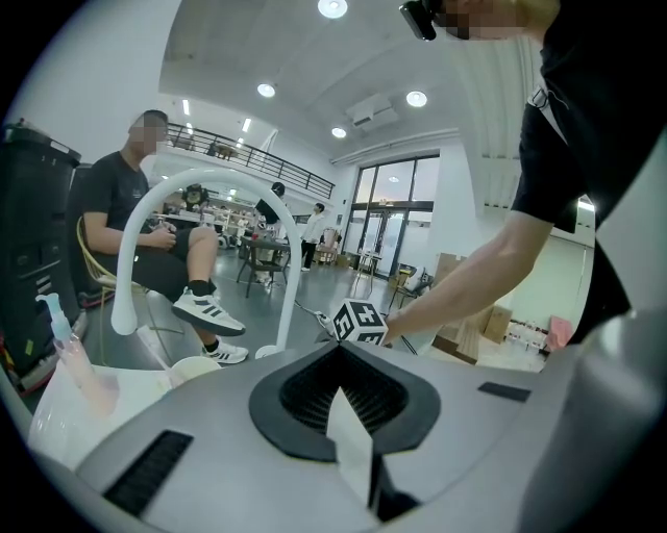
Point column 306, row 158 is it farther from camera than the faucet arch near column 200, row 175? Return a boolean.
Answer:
true
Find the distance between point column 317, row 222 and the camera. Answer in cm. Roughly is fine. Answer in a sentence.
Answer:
Relative to the camera, point column 317, row 222 sits at a depth of 370cm.
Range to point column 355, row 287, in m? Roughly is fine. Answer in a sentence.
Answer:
The z-distance from the camera to point column 355, row 287 is 3.40m.
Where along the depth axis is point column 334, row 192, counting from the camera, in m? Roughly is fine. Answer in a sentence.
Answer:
Point column 334, row 192 is at a depth of 6.59m.
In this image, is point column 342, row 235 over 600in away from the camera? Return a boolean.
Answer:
false
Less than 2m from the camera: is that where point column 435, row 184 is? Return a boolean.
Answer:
false
